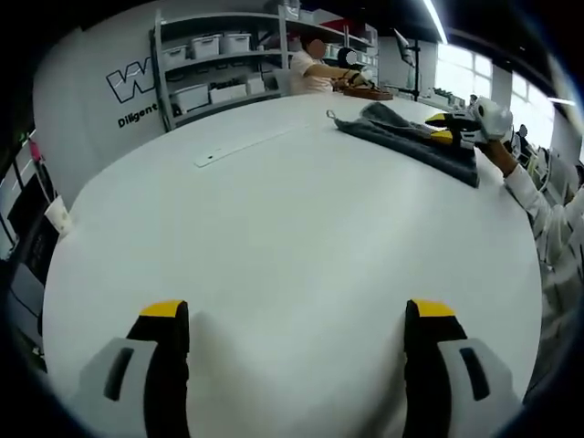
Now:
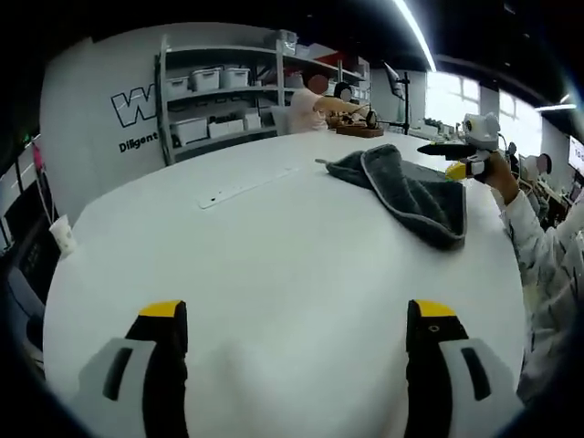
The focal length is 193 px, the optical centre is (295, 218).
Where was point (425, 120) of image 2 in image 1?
[435, 90]
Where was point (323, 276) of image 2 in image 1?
[334, 233]
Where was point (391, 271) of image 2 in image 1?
[411, 231]
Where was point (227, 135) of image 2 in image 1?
[230, 100]
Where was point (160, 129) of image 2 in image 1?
[159, 99]
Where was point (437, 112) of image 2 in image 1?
[447, 84]
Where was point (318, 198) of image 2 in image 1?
[326, 151]
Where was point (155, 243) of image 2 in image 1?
[150, 206]
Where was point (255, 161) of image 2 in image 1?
[259, 120]
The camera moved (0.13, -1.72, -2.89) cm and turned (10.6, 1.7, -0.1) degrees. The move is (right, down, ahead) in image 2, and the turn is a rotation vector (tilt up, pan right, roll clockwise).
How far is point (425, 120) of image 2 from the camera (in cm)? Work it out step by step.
In image 1: (435, 90)
Lens distortion: too large to triangulate
Depth ≈ 277.1 cm
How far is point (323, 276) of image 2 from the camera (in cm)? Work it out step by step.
In image 1: (334, 233)
Lens distortion: small
Corrected for the turn = (334, 233) rotated by (-10.6, -1.7, 0.1) degrees = (329, 270)
Shift in x = 329 - 323 = 6 px, too small to triangulate
Depth ≈ 20.5 cm
